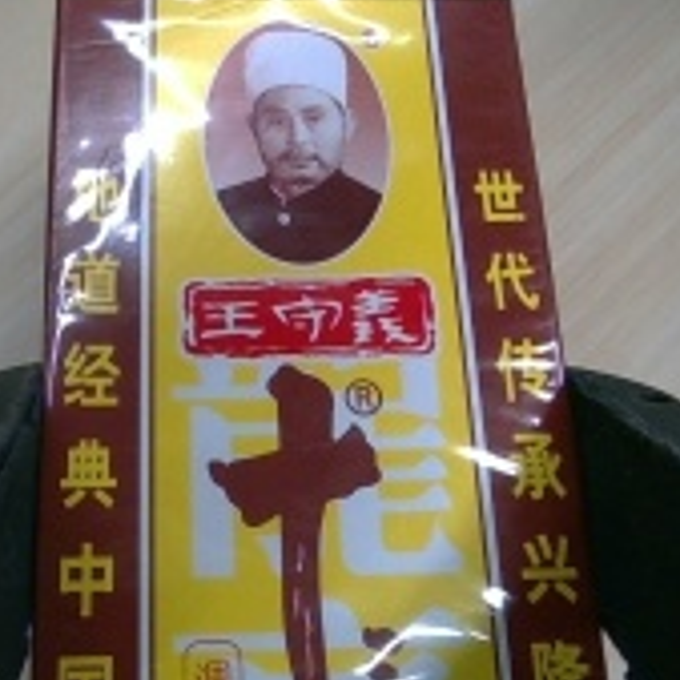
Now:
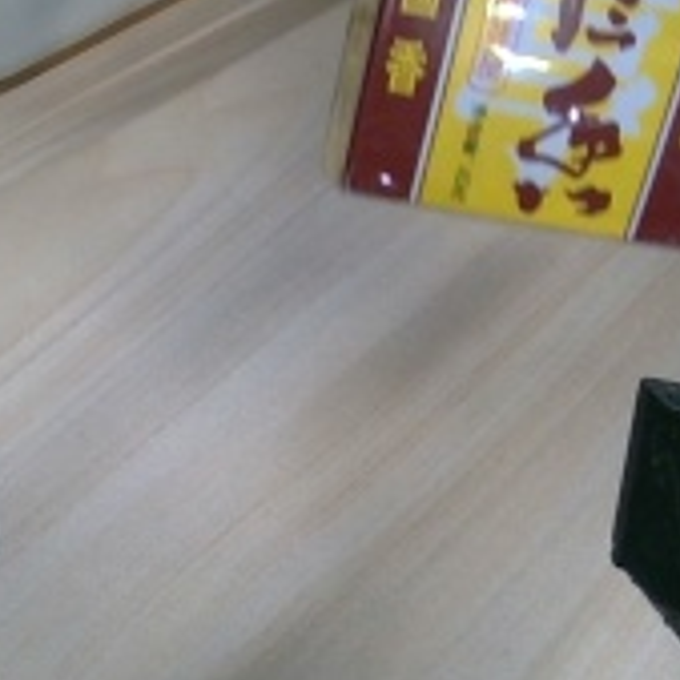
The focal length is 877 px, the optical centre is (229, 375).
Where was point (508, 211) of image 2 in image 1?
moved
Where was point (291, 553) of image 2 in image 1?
hidden
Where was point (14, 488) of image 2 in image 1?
hidden
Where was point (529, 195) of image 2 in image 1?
moved
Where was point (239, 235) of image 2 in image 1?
hidden
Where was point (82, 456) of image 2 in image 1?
hidden
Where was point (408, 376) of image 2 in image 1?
hidden
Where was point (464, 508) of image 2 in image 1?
hidden
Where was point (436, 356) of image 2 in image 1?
hidden
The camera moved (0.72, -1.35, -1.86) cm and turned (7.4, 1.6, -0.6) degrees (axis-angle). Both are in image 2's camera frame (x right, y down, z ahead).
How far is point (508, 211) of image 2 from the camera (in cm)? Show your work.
Same point in image 1: it moved, so can't triangulate
Depth ≈ 13.3 cm
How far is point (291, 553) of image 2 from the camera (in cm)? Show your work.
Same point in image 1: hidden, so can't triangulate
Depth ≈ 17.0 cm
